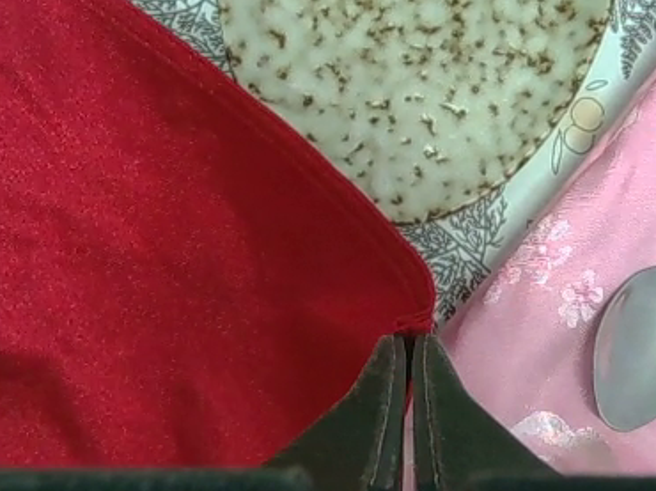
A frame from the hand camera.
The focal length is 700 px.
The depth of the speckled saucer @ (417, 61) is 20 cm.
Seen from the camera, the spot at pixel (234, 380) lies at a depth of 21 cm.
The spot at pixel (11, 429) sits 22 cm from the camera.
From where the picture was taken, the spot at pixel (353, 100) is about 21 cm away.
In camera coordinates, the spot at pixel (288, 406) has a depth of 21 cm.
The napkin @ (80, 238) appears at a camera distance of 21 cm.
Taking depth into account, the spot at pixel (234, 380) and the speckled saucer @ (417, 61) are 11 cm apart.
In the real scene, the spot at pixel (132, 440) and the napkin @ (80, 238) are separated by 6 cm, point to point.
